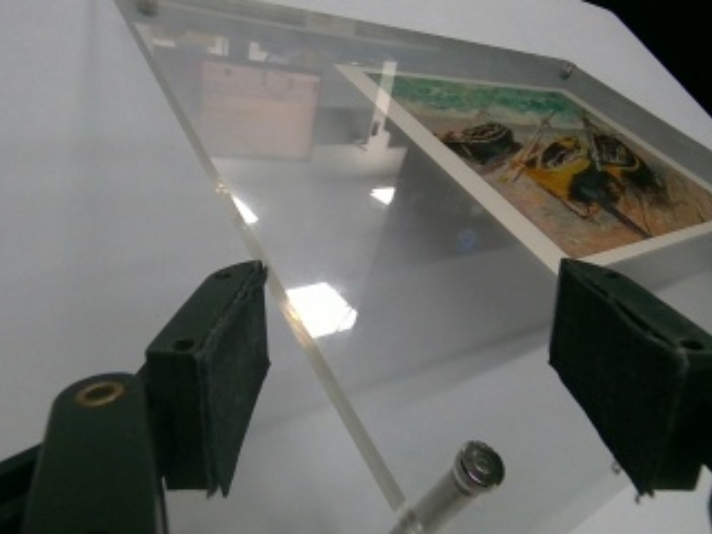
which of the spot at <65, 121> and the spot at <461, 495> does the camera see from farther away the spot at <65, 121>
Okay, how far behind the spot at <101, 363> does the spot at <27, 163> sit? 2.1 centimeters
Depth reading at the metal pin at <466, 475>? 6.4 centimeters
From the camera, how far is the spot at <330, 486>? 13.2 centimeters
